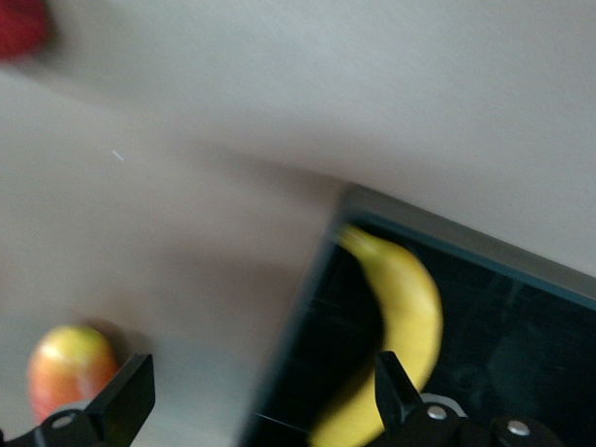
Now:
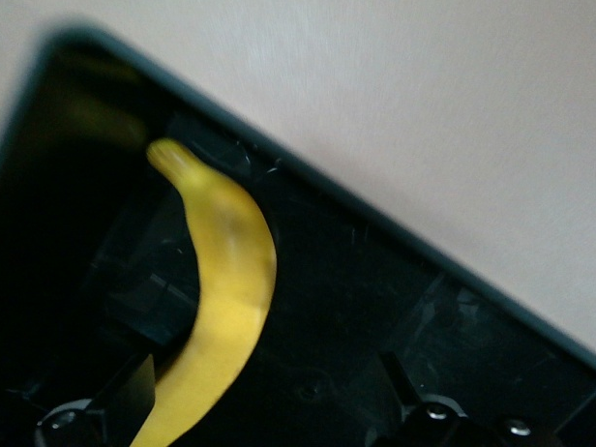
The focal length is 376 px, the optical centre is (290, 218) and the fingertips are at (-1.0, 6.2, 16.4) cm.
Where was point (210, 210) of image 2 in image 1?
[385, 269]
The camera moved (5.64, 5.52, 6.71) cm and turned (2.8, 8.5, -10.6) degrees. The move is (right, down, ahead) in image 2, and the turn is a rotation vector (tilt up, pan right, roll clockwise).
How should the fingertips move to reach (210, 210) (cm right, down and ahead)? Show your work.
In image 1: (385, 269)
Lens distortion: small
Without the rotation = (385, 269) rotated by (-2.8, -8.5, 10.6) degrees = (316, 298)
Shift in x = 316 - 210 = 106 px
Pixels from centre = 316 - 290 = 26 px
Depth = (focal length × move right - pixels from centre × move ahead) / shift = (376 × 5.64 - 26 × 6.71) / 106 = (2120.64 - 174.46) / 106 = 1946.18 / 106 = 18.4 cm
Right of the camera = (x - centre x) × depth / focal length = (210 - 290) × 18.4 / 376 = -3.9 cm
Down from the camera = (y - centre y) × depth / focal length = (210 - 218) × 18.4 / 376 = -0.4 cm
Offset = (right, down, depth) - fingertips = (-3.9, -0.4, 18.4) - (-1.0, 6.2, 16.4) = (-2.9, -6.6, 2.0) cm
Between the fingers? no
